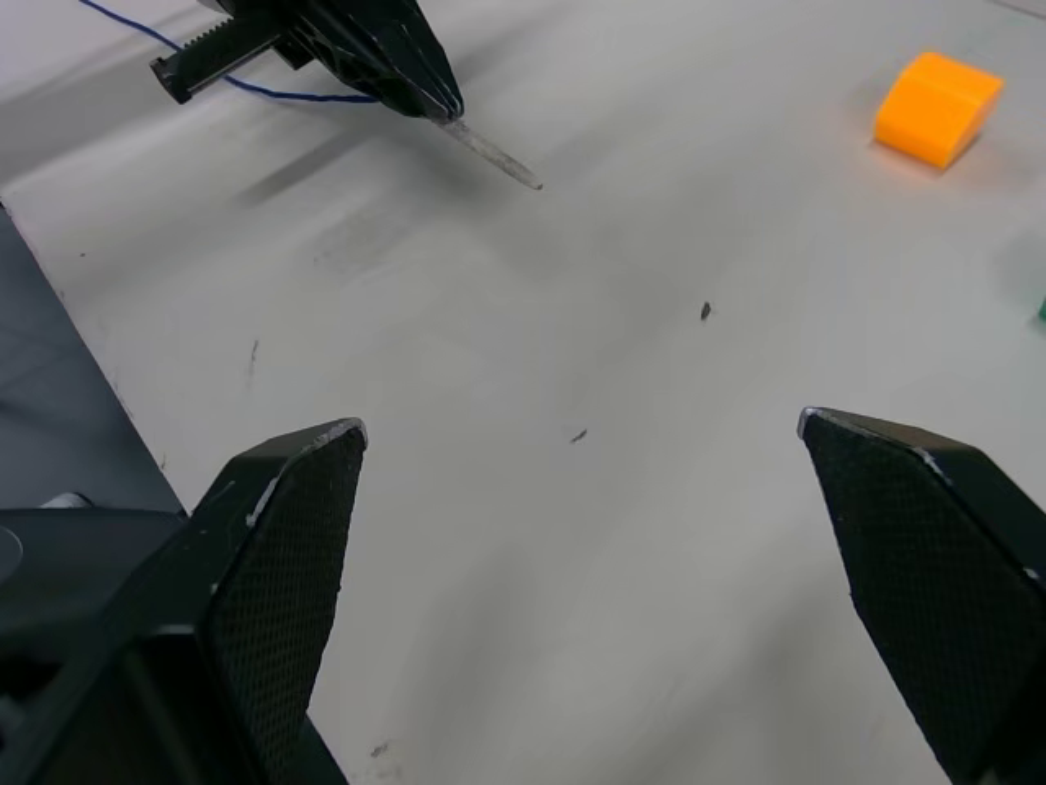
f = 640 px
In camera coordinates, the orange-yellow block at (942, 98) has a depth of 0.220 m.
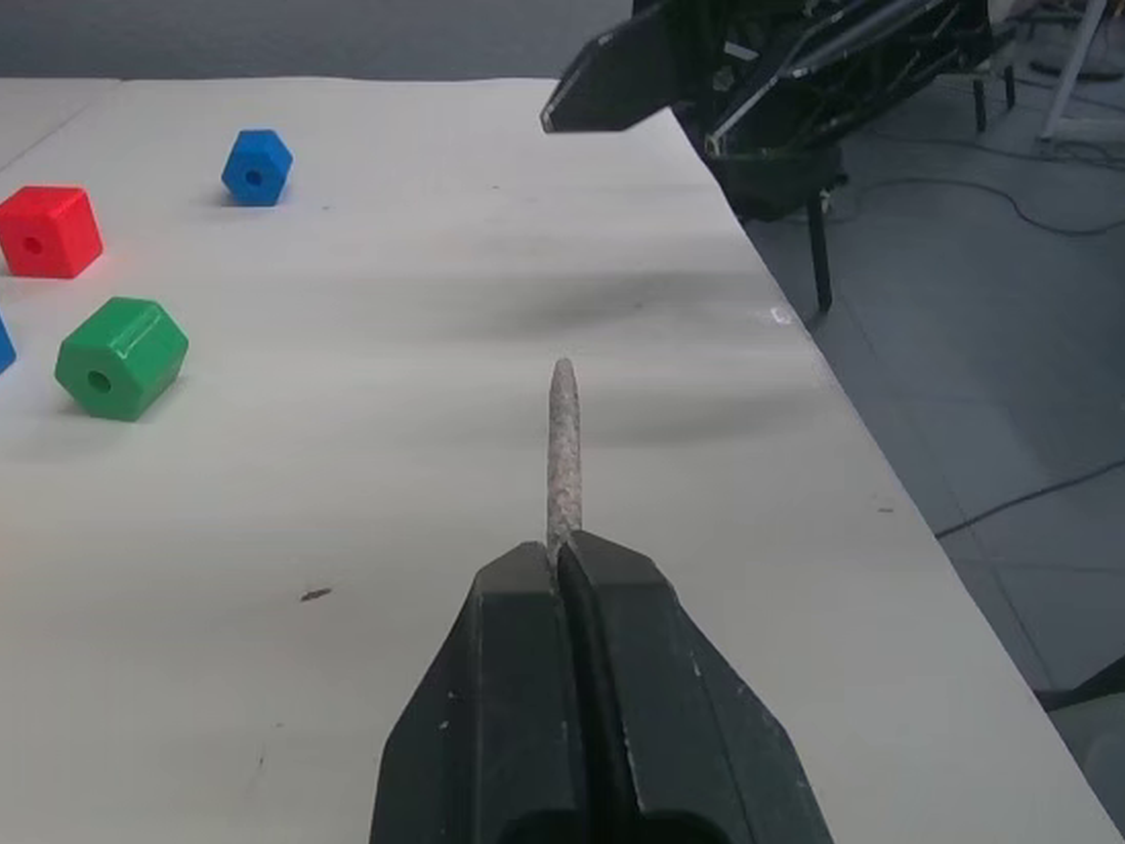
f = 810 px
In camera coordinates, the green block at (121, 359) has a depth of 0.246 m.
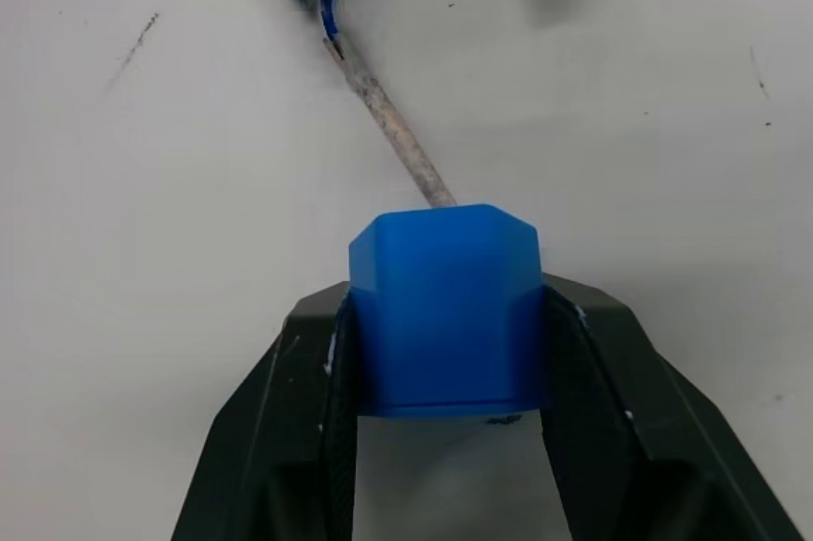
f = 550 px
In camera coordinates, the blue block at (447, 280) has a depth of 0.078 m.
